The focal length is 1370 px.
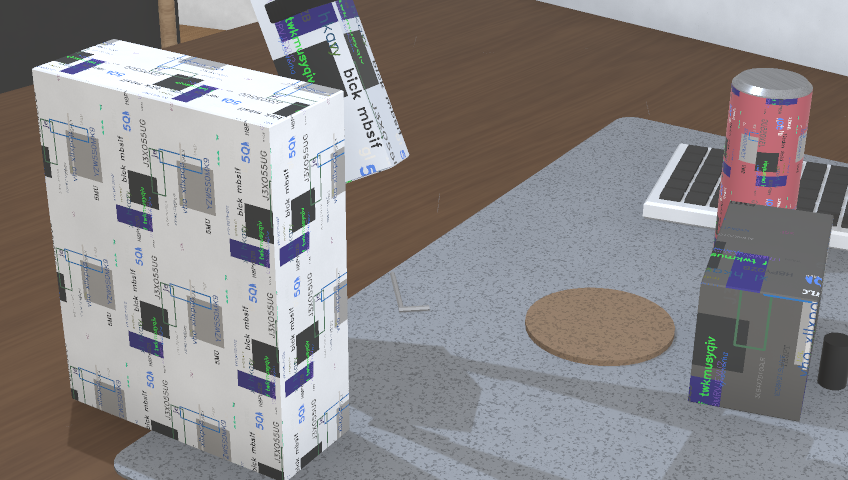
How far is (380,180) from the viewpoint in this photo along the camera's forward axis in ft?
3.603

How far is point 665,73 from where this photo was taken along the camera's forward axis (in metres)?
1.343

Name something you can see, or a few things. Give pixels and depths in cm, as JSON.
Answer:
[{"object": "cap", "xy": [834, 362], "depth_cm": 80.7}, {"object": "box", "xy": [760, 310], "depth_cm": 76.3}]

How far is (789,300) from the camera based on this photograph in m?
0.754

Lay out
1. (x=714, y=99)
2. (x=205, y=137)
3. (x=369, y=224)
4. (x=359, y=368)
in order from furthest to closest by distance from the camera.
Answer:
(x=714, y=99), (x=369, y=224), (x=359, y=368), (x=205, y=137)

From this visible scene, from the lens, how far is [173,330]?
728mm

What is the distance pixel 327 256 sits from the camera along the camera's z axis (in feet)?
2.324

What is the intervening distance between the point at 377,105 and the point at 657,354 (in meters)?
0.247

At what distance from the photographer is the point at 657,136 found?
1.185 meters

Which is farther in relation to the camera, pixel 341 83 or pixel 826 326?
pixel 826 326

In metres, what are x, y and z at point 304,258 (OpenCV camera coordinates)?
(-0.060, 0.009, 0.690)

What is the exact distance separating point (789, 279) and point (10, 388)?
18.08 inches

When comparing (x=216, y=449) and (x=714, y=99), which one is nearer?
(x=216, y=449)

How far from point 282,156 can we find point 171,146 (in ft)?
0.206

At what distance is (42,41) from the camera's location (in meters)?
2.256

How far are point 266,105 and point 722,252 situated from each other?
297 millimetres

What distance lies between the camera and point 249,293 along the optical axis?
686 millimetres

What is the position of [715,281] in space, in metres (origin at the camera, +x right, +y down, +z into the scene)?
(0.164, 0.023, 0.769)
